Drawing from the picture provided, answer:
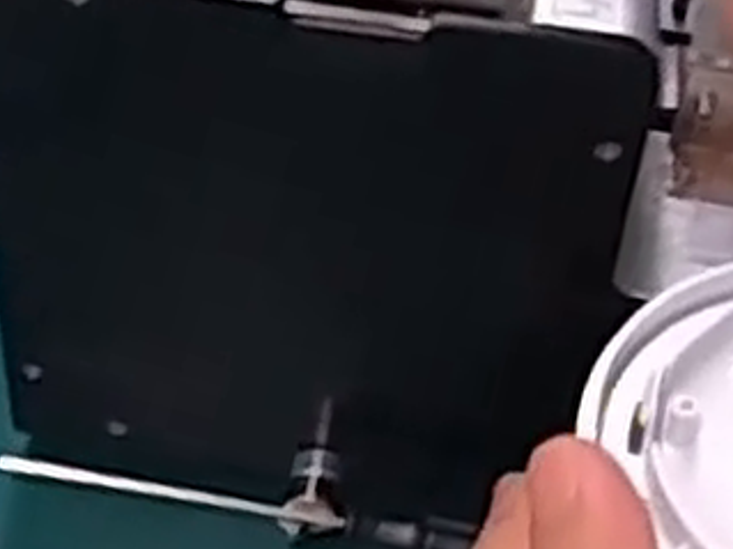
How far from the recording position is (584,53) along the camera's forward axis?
0.940ft

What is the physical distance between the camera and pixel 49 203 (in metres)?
0.393

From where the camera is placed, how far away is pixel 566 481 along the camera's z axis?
0.228m

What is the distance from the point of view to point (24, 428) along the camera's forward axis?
0.392 m

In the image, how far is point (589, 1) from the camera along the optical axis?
28.9 cm

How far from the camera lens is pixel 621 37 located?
28.5 cm

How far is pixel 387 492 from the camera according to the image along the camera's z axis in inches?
15.41

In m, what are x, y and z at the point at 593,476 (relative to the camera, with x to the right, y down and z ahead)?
(0.030, 0.027, 0.227)

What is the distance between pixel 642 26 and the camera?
286 mm

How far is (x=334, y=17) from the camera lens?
0.290m
